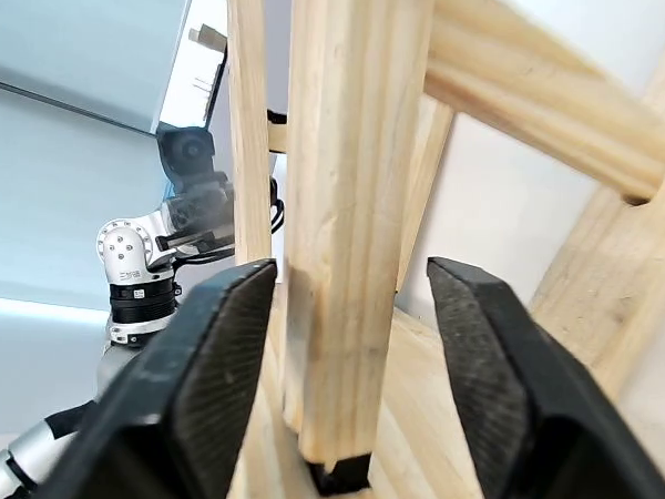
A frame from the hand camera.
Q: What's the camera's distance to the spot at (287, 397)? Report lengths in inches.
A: About 4.1 inches
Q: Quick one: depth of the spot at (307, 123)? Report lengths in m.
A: About 0.088 metres
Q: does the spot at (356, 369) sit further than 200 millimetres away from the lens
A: No
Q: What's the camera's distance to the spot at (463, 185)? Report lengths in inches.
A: About 9.7 inches
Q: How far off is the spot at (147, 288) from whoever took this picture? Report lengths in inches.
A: About 14.1 inches
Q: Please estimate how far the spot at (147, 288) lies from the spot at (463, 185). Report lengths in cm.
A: About 32.2 centimetres
